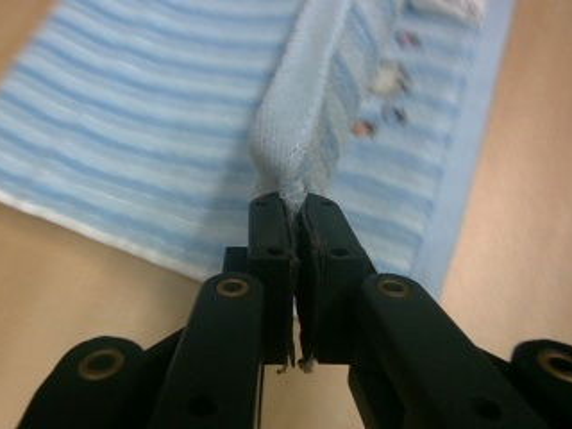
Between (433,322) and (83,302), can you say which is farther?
(83,302)

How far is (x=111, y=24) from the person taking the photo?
23.2 cm

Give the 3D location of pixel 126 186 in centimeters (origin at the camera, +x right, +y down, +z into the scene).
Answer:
(-8.3, -1.4, 19.4)

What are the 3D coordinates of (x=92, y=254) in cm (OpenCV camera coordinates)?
(-9.7, 2.0, 18.5)

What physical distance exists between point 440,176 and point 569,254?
0.063m

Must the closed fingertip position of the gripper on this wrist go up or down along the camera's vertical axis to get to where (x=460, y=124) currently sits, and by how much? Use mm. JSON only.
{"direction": "up", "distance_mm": 53}

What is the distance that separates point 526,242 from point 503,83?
0.084 metres

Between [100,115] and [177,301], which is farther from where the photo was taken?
[100,115]

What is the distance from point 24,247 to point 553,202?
0.257 metres

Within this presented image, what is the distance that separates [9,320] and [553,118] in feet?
0.927

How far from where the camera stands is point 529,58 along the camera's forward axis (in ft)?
0.697

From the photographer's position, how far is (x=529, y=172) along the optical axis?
0.192 meters

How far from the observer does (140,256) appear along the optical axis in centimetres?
18.3

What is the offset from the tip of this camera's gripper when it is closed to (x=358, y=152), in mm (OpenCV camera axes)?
(35, -38, 83)

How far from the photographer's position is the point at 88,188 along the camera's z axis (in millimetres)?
192

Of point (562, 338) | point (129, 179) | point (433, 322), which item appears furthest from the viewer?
point (129, 179)

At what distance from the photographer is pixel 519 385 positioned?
0.061 m

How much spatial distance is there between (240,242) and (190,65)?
0.360 feet

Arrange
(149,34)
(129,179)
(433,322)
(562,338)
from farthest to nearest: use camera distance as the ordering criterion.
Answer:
(149,34) > (129,179) > (562,338) > (433,322)

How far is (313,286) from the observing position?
84mm

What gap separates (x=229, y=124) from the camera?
204 mm

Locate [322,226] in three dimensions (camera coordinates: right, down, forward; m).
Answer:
(0.009, 0.003, 0.097)

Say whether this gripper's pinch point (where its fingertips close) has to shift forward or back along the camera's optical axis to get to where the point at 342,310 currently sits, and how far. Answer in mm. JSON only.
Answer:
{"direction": "back", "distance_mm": 31}

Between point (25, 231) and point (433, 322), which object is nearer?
point (433, 322)

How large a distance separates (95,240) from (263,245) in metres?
0.134

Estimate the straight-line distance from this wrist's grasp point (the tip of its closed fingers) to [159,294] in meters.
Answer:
0.092

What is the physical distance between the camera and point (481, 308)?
0.566 feet
